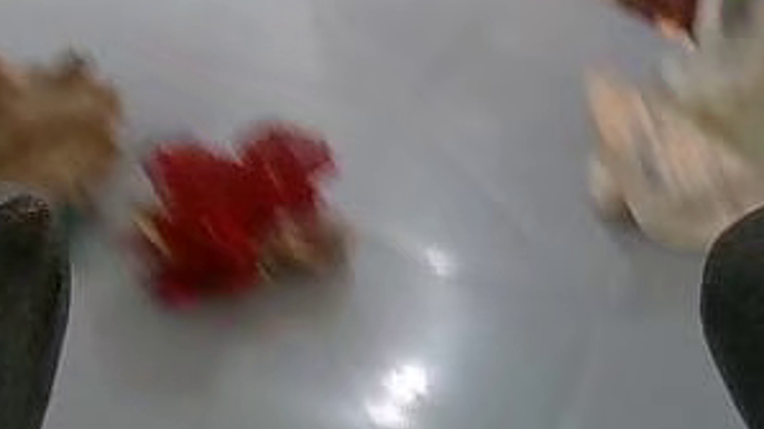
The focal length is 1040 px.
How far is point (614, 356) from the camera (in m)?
0.303
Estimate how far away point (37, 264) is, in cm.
9.2
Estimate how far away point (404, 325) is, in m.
0.323
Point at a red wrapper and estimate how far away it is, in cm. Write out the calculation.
Pixel: (233, 208)
Edge pixels: (134, 232), (322, 198)
Apparent size = sqrt((322 - 134)^2 + (232 - 198)^2) = 191 px
True size: about 6.6 cm
Depth = focal length * true size / apparent size = 1040 * 6.6 / 191 = 35.9 cm
